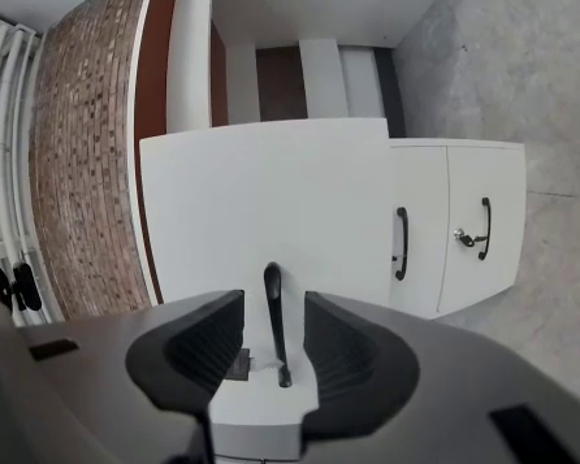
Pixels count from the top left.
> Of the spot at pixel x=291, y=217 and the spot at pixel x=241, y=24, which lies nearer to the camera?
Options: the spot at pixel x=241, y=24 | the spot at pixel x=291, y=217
the spot at pixel x=291, y=217
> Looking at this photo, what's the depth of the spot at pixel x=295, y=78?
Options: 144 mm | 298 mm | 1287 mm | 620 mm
620 mm
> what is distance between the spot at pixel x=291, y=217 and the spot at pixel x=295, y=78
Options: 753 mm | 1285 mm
753 mm
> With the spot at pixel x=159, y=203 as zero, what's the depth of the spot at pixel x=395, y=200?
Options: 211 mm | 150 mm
150 mm
